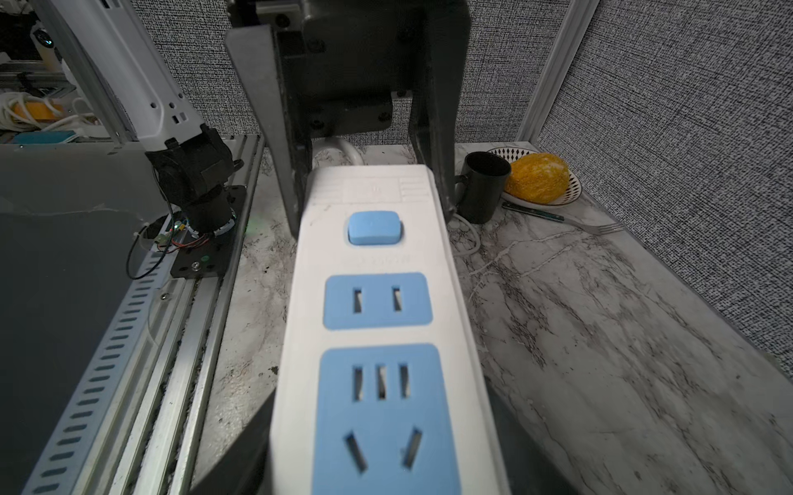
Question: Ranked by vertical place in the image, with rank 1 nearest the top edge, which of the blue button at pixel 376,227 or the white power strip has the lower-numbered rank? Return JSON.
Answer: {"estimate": "the blue button"}

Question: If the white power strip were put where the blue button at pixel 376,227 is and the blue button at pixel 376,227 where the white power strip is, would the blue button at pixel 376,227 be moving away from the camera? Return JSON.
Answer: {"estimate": "no"}

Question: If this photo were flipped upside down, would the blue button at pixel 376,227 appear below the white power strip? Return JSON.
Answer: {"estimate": "yes"}

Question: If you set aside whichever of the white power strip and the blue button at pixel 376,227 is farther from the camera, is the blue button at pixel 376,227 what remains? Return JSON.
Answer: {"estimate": "no"}

